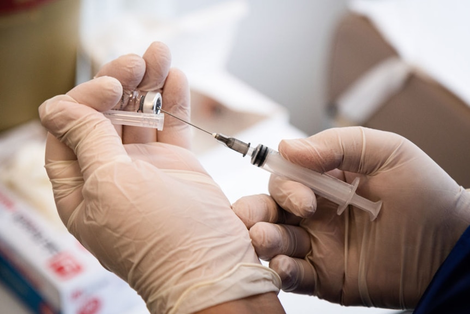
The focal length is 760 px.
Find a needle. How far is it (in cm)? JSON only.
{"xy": [185, 121], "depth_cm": 34.9}
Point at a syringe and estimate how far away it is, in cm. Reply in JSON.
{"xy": [300, 173], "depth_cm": 34.0}
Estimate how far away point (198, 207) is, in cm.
31.9
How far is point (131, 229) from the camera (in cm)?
30.7
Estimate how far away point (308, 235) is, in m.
0.359
